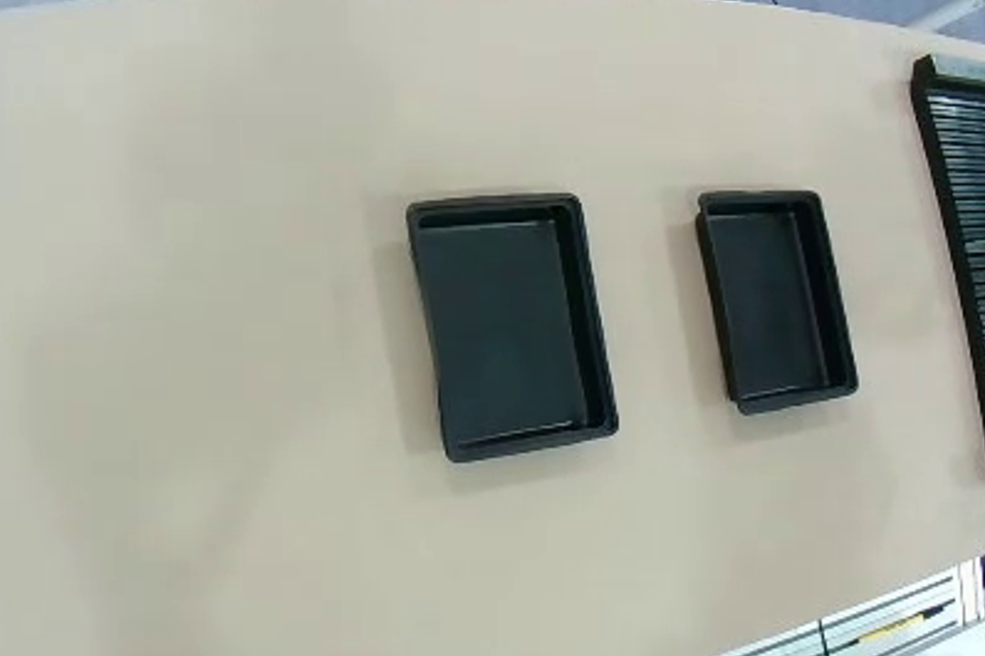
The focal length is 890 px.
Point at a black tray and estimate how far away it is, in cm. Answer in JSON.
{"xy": [501, 261], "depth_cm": 67.1}
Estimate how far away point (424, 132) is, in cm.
65.3
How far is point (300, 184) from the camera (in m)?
0.614
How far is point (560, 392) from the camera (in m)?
0.686
